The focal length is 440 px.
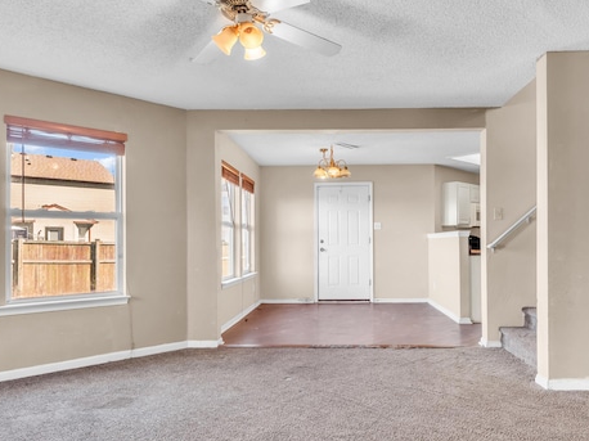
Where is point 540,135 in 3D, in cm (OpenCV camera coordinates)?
(176, -60, 301)

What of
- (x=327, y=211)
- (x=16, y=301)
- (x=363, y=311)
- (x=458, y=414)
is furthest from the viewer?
(x=327, y=211)

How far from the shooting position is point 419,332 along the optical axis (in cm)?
475

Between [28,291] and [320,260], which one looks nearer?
[28,291]

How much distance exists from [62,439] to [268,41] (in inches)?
103

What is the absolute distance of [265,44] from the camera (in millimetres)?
3002

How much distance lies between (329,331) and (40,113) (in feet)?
11.3

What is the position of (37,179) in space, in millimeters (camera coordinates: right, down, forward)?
(-2060, -319, 3753)

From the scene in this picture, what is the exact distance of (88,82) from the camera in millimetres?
3841

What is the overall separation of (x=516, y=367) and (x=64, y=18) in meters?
3.95

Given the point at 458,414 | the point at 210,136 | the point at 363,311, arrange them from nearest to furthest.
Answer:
the point at 458,414, the point at 210,136, the point at 363,311

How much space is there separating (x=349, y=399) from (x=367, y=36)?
2.34 meters

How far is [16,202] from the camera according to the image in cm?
362

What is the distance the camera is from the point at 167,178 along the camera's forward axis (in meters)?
4.34

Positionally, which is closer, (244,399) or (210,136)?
(244,399)

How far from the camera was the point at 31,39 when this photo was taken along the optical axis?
3.05 m

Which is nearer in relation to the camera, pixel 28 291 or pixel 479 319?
pixel 28 291

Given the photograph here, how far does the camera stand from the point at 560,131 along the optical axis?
2906mm

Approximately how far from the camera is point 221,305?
16.0ft

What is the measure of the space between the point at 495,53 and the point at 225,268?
12.7ft

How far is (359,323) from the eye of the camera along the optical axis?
5.36 meters

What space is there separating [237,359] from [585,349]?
2733 mm

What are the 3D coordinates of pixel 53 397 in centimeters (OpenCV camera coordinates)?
(-159, 119, 296)
